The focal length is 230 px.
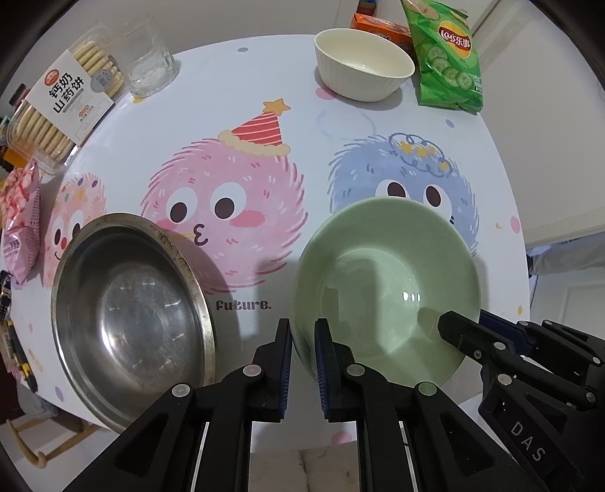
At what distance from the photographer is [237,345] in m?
0.184

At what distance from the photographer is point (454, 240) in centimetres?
11.7

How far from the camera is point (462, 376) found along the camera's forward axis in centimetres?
19.6

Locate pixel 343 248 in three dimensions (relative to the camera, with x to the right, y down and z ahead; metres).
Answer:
(0.026, -0.012, 0.150)

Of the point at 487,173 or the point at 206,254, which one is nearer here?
the point at 206,254

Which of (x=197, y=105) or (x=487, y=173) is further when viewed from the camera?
(x=487, y=173)

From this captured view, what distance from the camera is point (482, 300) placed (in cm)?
20.6

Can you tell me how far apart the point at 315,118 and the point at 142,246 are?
20.7cm

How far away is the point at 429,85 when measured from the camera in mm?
199

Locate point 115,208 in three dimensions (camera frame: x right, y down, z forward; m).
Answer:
(-0.203, -0.062, 0.185)

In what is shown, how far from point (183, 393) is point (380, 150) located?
0.825 ft

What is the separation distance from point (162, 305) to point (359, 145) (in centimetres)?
24.5

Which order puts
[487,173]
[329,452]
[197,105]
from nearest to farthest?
[329,452], [197,105], [487,173]

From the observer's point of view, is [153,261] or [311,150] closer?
[153,261]

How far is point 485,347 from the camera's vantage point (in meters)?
0.087

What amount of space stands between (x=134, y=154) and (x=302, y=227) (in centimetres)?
21.7

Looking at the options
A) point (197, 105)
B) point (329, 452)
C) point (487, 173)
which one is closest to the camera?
point (329, 452)

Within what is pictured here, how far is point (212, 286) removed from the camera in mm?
187

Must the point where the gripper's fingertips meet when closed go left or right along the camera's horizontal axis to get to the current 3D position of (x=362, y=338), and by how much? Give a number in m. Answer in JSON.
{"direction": "right", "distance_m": 0.041}

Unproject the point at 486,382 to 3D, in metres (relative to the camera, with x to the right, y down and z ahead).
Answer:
(0.080, 0.051, 0.069)

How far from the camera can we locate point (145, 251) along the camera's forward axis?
6.20 inches

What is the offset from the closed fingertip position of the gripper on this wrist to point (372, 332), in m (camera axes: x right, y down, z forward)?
(0.049, 0.013, 0.025)

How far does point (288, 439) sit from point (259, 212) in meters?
0.214

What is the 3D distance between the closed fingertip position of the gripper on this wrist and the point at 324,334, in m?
0.033

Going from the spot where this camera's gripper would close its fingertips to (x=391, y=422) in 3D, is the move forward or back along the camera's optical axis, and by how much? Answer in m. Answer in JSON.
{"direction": "back", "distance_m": 0.080}

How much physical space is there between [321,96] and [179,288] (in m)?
0.251

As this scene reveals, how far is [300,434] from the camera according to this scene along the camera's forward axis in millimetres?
179
